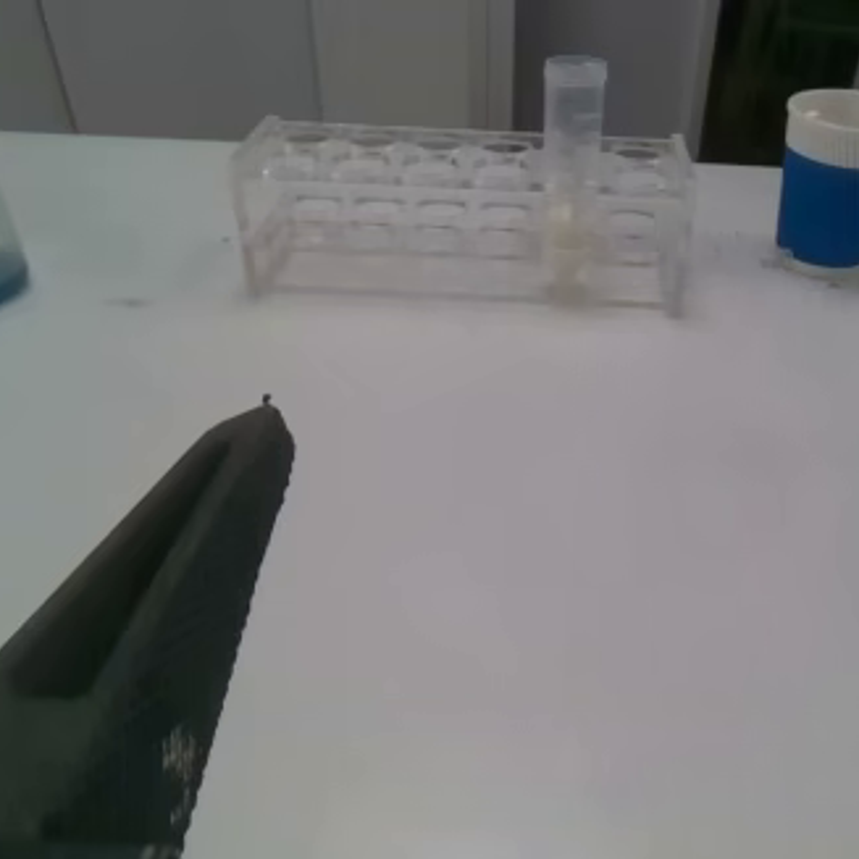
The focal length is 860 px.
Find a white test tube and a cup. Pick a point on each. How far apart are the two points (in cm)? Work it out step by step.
White test tube: at (576, 74), depth: about 42.0 cm
Cup: at (849, 153), depth: about 45.9 cm
Offset in the image plane: about 15.1 cm
Depth offset = 45.9 - 42.0 = 3.9 cm
Distance = sqrt(offset in the image plane^2 + depth offset^2) = sqrt(15.1^2 + 3.9^2) = 15.6 cm
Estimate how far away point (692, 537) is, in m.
0.33
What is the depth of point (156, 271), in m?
0.49
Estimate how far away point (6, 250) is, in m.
0.45
